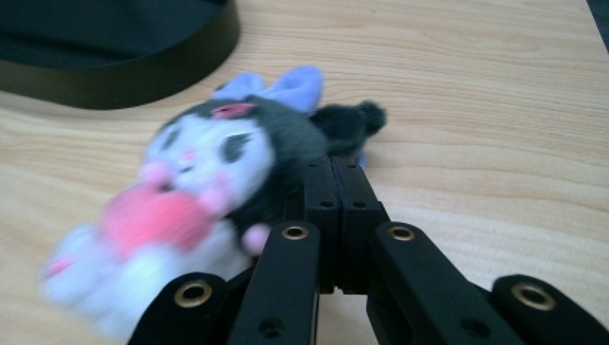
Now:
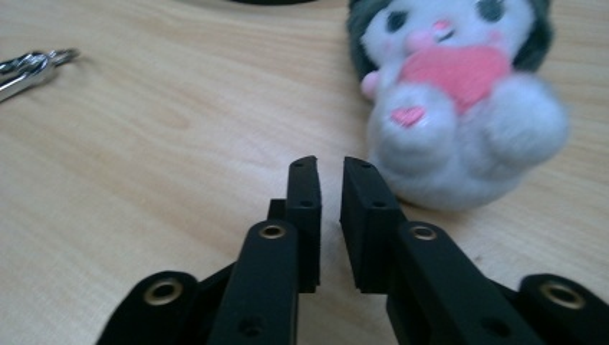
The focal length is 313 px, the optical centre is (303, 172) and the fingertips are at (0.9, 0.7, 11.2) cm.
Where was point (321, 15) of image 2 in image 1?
[163, 115]
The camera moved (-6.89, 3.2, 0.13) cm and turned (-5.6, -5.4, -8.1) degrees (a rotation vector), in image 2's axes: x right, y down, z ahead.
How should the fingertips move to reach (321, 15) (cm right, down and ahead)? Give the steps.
In image 1: (163, 115)
Lens distortion: small
Corrected for the turn = (163, 115) rotated by (5.6, 5.4, 8.1) degrees = (205, 68)
Parallax in x = 205 − 321 = -116 px
Pixels from centre = 205 − 303 = -98 px
Depth = (focal length × move right − pixels from centre × move ahead) ÷ parallax = (313 × (-6.89) − (-98) × 0.13) ÷ (-116) = (-2156.57 − (-12.74)) ÷ (-116) = -2143.83 ÷ (-116) = 18.5 cm
Right of the camera = (x − centre x) × depth ÷ focal length = (321 − 303) × 18.5 ÷ 313 = 1.1 cm
Down from the camera = (y − centre y) × depth ÷ focal length = (15 − 172) × 18.5 ÷ 313 = -9.3 cm
Offset = (right, down, depth) − fingertips = (1.1, -9.3, 18.5) − (0.9, 0.7, 11.2) = (0.2, -10.0, 7.3) cm
Between the fingers? no
